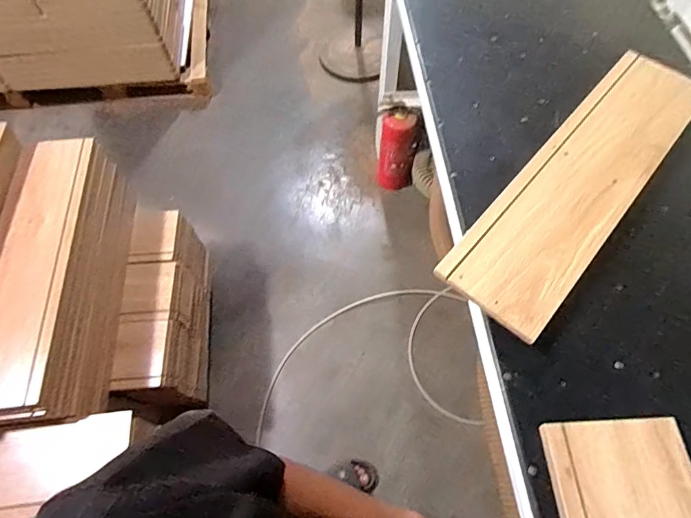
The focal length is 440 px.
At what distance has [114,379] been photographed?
3.467 ft

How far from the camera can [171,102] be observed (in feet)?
6.776

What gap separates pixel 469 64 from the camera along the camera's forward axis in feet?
3.071

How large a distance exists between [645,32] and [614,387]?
0.786 metres

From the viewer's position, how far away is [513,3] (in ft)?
3.382

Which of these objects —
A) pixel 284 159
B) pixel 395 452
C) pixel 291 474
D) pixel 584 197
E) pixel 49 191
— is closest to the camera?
pixel 291 474

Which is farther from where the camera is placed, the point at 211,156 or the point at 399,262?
the point at 211,156

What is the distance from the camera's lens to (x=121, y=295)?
1160 millimetres

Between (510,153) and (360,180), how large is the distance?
1.087 metres

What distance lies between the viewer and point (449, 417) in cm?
143.7

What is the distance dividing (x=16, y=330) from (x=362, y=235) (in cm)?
116.3

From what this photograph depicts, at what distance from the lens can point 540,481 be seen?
567 mm

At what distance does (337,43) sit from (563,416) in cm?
209.9

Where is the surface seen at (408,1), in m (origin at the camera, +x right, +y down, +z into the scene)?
(0.148, -0.606, 1.033)

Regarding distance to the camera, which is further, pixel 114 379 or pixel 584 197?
pixel 114 379

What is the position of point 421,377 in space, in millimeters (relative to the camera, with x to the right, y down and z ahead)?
(262, 410, 1516)

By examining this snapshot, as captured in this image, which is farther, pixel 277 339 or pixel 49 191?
pixel 277 339

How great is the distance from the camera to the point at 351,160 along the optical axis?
1.912 metres

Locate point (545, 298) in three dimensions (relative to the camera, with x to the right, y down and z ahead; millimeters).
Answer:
(298, 59, 649)

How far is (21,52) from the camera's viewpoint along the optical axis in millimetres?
1922

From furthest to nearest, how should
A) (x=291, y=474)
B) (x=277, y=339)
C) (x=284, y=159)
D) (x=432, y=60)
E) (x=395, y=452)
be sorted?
(x=284, y=159) → (x=277, y=339) → (x=395, y=452) → (x=432, y=60) → (x=291, y=474)

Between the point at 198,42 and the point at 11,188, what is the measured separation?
1.409 meters

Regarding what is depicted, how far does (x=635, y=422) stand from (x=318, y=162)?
1.564 meters
